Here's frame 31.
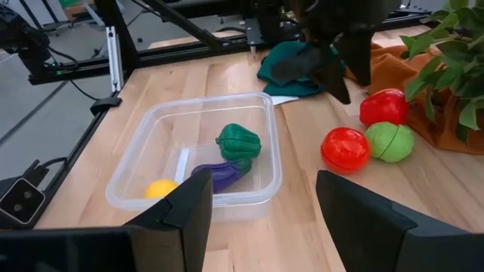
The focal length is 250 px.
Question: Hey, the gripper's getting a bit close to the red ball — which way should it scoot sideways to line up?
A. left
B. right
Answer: B. right

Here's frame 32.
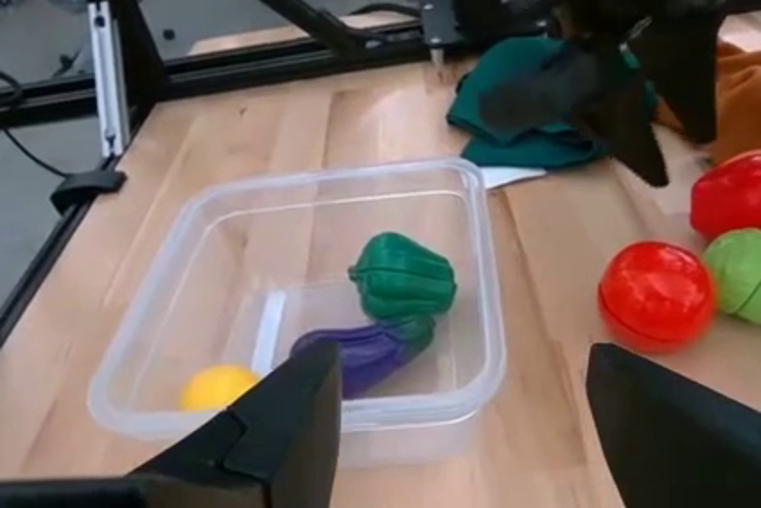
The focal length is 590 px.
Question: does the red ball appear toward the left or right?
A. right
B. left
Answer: A. right

